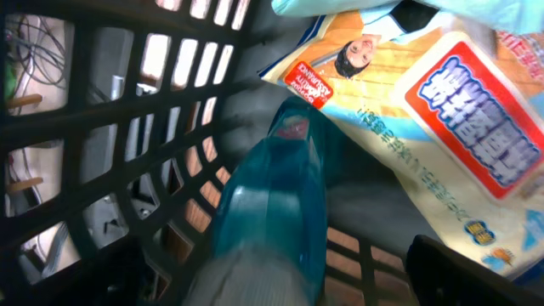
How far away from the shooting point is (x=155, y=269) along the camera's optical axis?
12.8cm

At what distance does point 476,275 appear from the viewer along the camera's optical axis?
6.6 cm

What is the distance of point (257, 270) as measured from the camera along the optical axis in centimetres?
6.9

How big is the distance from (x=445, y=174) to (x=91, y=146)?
6.86 inches

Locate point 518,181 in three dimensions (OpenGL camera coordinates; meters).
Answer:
(0.139, -0.016, -0.155)

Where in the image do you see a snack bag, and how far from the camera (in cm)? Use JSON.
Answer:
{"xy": [460, 110], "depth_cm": 14.9}

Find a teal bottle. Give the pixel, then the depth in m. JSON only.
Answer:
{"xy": [280, 184], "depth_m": 0.081}

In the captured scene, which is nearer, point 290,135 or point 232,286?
point 232,286

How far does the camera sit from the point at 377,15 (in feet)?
0.486

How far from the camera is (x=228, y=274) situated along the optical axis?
0.068 metres

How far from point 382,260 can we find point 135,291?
0.168 m

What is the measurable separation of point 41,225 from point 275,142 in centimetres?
8.3

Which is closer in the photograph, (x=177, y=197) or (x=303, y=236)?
(x=303, y=236)

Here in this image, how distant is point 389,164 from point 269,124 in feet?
0.294

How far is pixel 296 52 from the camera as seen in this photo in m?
0.165

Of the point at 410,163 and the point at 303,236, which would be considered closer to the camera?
the point at 303,236

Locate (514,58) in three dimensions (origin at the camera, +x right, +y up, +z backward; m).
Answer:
(0.126, 0.050, -0.143)

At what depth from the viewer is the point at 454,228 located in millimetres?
169

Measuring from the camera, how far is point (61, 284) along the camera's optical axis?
65mm
